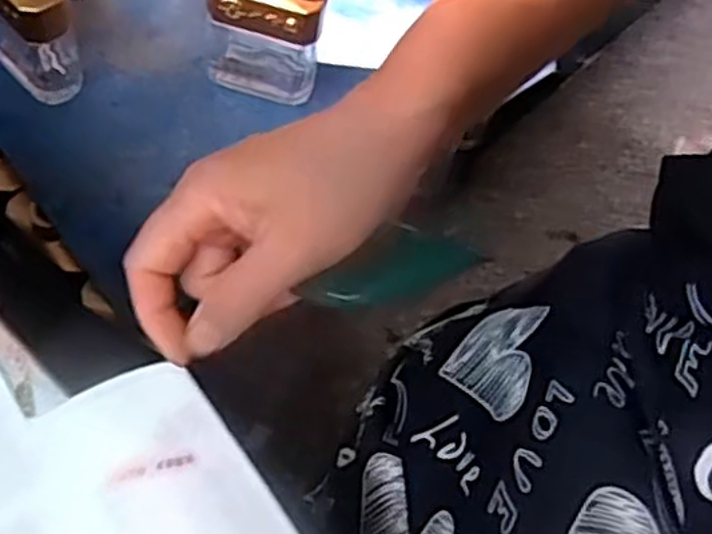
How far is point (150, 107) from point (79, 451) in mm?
548

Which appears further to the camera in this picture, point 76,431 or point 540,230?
point 540,230

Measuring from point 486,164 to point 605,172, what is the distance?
18.5 cm

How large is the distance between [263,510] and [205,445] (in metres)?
0.03

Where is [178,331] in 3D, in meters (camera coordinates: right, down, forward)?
(-0.071, 0.026, 0.318)

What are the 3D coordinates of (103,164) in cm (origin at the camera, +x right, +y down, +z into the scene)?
(-24.9, -10.0, 76.3)

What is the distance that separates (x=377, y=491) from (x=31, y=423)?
0.613ft

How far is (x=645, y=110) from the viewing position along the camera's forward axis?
1.27m

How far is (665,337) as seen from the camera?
0.24 meters

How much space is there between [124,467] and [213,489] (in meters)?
0.04

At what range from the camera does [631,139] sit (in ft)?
4.11

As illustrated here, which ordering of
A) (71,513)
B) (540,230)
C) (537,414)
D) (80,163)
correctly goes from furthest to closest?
(540,230) → (80,163) → (537,414) → (71,513)

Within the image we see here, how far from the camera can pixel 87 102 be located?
785 millimetres

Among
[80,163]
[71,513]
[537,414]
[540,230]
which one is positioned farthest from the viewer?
[540,230]

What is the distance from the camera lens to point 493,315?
15.79 inches

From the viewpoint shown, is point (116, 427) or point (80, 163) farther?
point (80, 163)

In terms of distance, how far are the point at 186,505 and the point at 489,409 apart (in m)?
0.14

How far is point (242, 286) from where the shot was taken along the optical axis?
30.0 cm

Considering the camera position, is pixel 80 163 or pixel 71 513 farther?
pixel 80 163

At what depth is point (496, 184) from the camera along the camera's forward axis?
1147 millimetres

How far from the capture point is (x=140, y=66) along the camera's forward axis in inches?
31.97

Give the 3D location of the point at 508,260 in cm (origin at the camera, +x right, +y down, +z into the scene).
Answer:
(20.2, -1.1, 111.6)

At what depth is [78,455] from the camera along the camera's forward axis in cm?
31.3
